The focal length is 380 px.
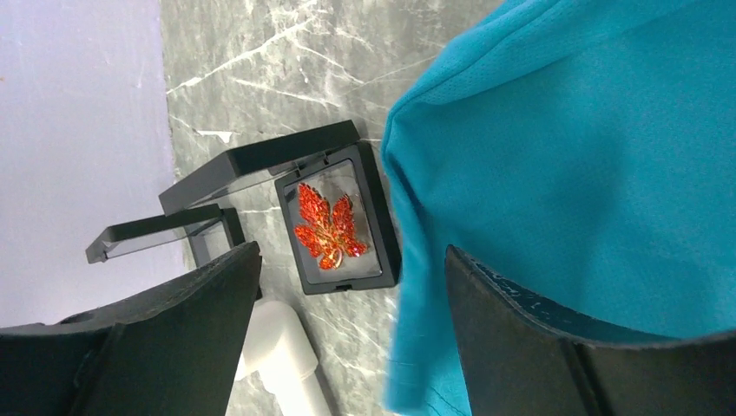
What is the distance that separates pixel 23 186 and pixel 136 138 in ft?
0.27

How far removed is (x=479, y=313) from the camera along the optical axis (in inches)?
4.12

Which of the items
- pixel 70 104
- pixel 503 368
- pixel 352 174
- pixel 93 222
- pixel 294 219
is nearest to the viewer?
pixel 503 368

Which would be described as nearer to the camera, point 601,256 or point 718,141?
point 718,141

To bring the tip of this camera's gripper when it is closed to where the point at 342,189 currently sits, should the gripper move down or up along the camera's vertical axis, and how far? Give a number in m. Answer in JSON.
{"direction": "up", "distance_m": 0.028}

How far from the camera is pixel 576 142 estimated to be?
12.0 cm

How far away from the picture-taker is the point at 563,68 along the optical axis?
0.384 feet

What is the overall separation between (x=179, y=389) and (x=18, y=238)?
0.27m

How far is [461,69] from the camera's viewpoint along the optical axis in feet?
0.40

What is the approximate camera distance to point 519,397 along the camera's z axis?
0.255 ft

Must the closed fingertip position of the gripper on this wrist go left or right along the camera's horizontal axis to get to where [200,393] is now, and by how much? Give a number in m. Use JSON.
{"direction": "left", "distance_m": 0.038}

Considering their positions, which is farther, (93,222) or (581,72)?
(93,222)

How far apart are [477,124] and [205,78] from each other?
21.5 centimetres

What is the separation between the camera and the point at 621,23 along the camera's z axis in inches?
3.85

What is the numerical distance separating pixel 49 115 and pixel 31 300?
5.43 inches

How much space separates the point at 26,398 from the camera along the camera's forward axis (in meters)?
0.05

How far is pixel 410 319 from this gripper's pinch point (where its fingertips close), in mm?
46

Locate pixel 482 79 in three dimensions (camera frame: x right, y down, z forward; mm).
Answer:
(38, -43, 122)

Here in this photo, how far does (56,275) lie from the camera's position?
0.936 ft

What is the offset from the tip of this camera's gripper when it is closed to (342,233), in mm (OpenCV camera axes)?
(-6, -6, 31)

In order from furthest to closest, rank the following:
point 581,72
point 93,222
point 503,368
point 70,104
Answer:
point 93,222 > point 70,104 > point 581,72 > point 503,368

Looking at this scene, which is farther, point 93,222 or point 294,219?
point 93,222

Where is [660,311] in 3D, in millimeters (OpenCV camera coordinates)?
(88, 30, 111)

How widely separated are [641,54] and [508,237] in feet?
0.23

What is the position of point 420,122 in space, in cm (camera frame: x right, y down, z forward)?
(2.1, -3.5, 14.9)

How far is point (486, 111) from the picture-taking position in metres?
0.14

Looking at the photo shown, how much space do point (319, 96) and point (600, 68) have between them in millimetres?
129
